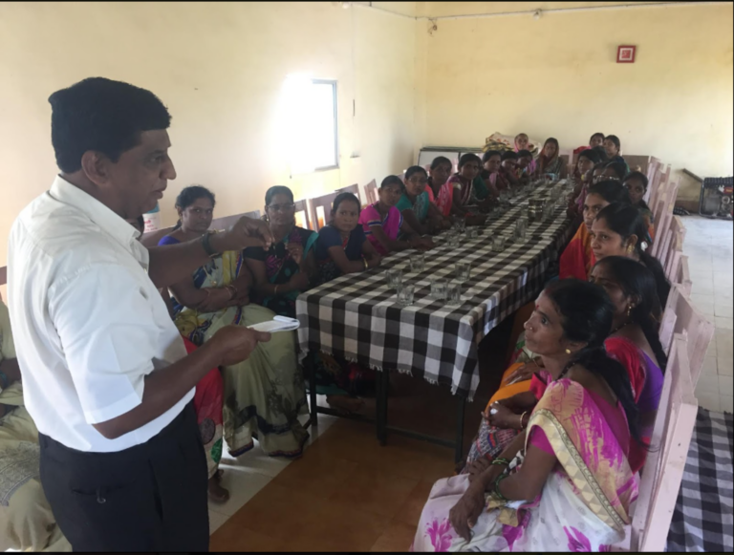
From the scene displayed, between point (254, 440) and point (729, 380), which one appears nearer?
point (254, 440)

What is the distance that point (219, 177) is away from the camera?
411cm

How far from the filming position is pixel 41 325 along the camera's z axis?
0.80m

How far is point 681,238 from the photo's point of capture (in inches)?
85.5

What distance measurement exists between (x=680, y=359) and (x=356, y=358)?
1.13m

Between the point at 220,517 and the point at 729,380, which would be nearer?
the point at 220,517

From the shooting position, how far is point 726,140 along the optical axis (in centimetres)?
677

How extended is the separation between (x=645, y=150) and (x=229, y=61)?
234 inches

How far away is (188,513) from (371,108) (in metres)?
5.82

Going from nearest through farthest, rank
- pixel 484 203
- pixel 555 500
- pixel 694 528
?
pixel 555 500 < pixel 694 528 < pixel 484 203

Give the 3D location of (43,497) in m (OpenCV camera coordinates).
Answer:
(-0.86, 0.59, 1.32)

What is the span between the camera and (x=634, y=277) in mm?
1417

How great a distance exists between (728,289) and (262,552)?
429 cm

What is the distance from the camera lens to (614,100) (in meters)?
6.99

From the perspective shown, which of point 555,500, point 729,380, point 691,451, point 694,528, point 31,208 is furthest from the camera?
point 729,380

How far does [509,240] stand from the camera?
2.74 metres

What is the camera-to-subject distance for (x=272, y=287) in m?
2.19

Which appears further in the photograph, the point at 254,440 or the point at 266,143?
the point at 266,143

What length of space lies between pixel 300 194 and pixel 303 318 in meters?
3.49

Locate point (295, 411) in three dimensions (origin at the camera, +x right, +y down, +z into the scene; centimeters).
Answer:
(-30, 56, 206)

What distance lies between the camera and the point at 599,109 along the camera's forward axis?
23.2 ft

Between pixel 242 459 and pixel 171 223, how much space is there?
2.39m

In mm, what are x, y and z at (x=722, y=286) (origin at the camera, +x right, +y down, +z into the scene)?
(3029, 73, 4215)
